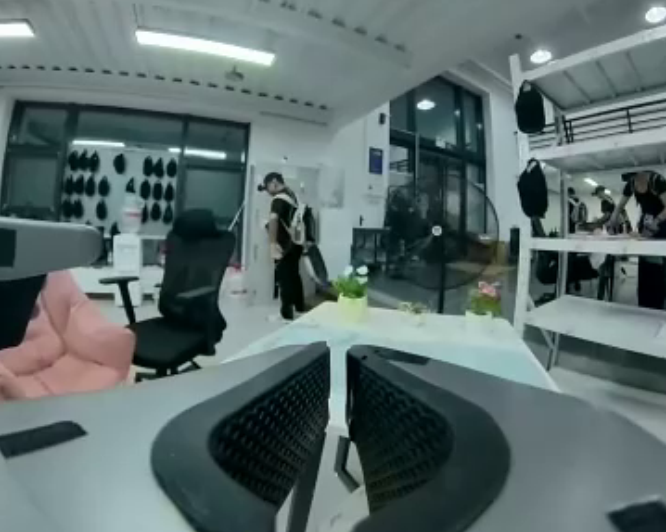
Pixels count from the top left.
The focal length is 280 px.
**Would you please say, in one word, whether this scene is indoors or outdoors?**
Indoors

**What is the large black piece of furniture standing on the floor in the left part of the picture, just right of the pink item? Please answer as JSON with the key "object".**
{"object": "office chair"}

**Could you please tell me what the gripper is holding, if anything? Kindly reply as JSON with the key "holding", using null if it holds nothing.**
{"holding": null}

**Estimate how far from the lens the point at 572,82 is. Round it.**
98 centimetres

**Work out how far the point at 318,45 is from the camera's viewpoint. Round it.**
224 centimetres

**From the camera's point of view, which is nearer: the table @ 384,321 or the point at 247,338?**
the table @ 384,321

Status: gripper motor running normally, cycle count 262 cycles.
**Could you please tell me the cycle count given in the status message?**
The cycle count is 262 cycles.

